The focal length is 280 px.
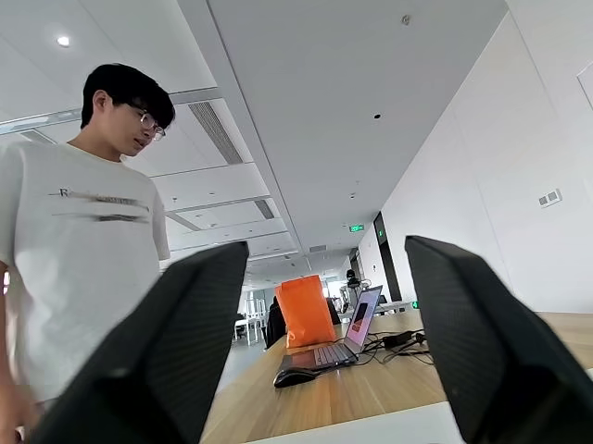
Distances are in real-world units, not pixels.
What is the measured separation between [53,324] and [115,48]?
1.62m

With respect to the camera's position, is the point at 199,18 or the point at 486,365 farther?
the point at 199,18

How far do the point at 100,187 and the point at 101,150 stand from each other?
11.7 centimetres

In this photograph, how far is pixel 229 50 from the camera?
160.6cm

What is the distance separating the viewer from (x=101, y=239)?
0.76 meters

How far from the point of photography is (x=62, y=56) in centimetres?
155.9

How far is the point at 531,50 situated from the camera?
1.49 m

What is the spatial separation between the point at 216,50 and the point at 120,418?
194.1 centimetres

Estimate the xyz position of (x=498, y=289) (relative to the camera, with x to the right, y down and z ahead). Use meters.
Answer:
(0.042, 0.012, 0.062)

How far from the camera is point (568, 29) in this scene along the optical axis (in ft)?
4.15

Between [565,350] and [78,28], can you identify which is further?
[78,28]

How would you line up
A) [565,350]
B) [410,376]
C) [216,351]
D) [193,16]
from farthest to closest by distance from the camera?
[193,16] → [410,376] → [216,351] → [565,350]

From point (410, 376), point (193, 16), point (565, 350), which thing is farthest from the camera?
point (193, 16)

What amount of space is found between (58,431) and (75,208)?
899 millimetres

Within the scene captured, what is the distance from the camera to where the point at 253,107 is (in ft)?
6.69

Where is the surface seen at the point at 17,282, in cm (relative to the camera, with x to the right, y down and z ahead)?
(-69.7, 11.0, 66.4)

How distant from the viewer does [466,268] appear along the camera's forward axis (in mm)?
67

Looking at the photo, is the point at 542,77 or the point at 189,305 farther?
the point at 542,77

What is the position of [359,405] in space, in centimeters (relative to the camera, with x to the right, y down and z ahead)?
(9.8, 32.1, 53.4)

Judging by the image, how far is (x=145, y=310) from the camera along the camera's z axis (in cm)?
6.0

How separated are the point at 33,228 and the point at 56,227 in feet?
0.14

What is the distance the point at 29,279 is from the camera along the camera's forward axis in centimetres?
66.2

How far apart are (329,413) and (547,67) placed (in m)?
1.91
